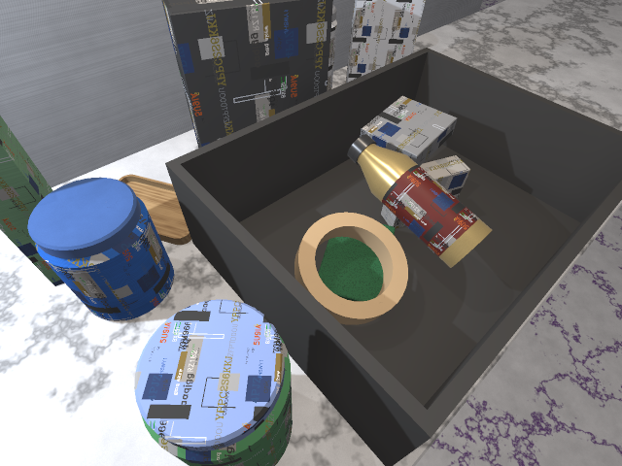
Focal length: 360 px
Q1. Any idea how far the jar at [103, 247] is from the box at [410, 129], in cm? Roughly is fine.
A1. 33 cm

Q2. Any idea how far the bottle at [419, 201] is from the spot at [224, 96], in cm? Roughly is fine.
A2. 24 cm

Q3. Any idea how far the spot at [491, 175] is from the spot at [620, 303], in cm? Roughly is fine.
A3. 112 cm

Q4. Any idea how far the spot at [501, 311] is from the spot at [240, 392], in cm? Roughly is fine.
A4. 30 cm

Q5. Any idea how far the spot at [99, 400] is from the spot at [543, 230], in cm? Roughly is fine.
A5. 52 cm

